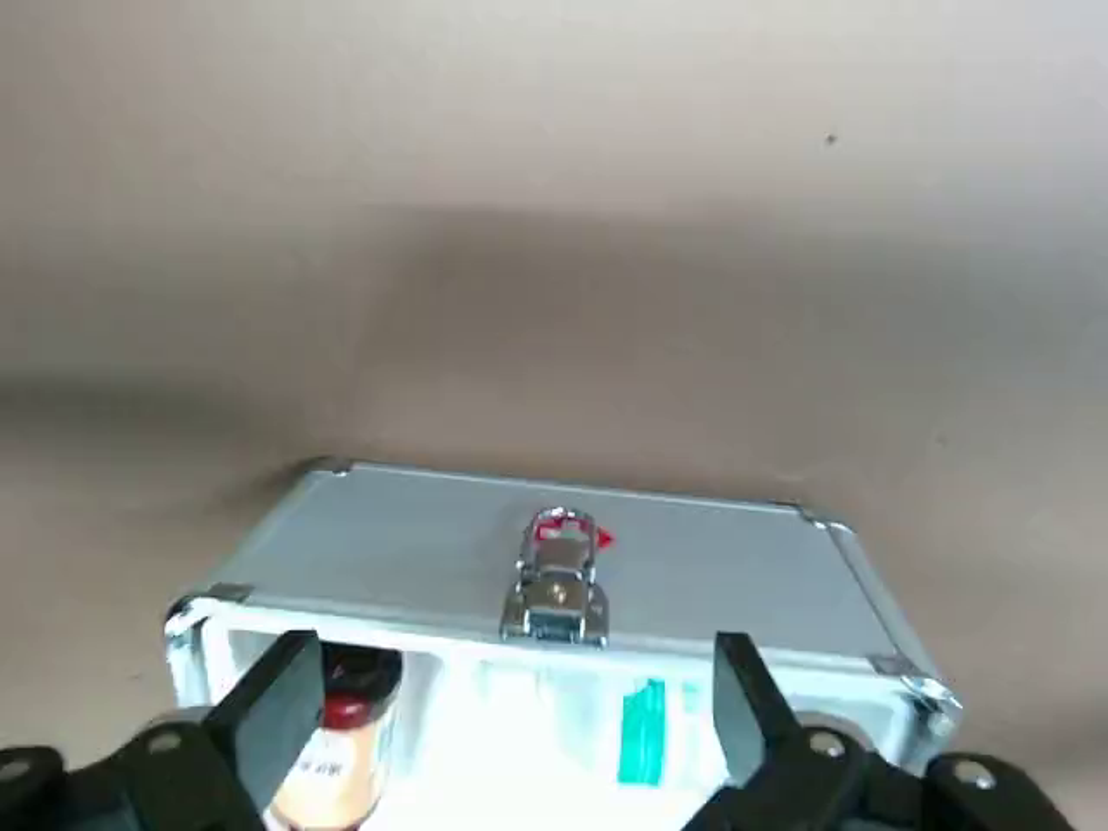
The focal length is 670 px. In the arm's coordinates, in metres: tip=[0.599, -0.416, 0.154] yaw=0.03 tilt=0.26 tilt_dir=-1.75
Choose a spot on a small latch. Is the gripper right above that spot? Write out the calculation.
Small latch: at (556, 601)
Spot straight below the gripper: (562, 407)
Error right in the picture ~ 0.004 m
Error up in the picture ~ -0.025 m
Picture right, in the arm's axes = (cos(yaw), sin(yaw)) = (cos(0.03), sin(0.03)) = (1.000, 0.030)
Picture up, in the arm's axes = (-sin(yaw), cos(yaw)) = (-0.030, 1.000)
Move = error right * picture right + error up * picture up = 0.004 * (1.000, 0.030) + (-0.025) * (-0.030, 1.000) = (0.005, -0.025) m
Target = tip + move = (0.599, -0.416) + (0.005, -0.025) = (0.604, -0.441) m
Distance to move = sqrt(0.005**2 + (-0.025)**2) = 0.025 m
Lined up (within 0.02 m)? 0.025 >= 0.02, so no
